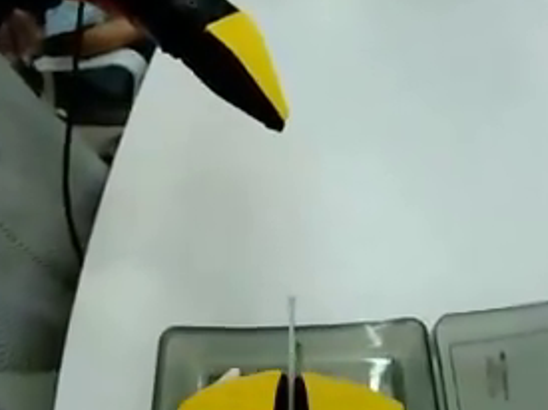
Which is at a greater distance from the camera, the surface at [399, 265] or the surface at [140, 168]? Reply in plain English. Farther: the surface at [140, 168]
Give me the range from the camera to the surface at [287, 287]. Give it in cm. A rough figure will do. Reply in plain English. Around 23 cm.
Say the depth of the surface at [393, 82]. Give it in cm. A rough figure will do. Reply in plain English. 34 cm or so.
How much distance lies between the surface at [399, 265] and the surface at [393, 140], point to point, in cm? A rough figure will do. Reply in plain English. It's about 11 cm.
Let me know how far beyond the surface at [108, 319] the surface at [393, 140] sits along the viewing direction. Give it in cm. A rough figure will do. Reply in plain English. 7 cm more distance.
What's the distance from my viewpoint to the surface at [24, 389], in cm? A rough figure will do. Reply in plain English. 21 cm from the camera.
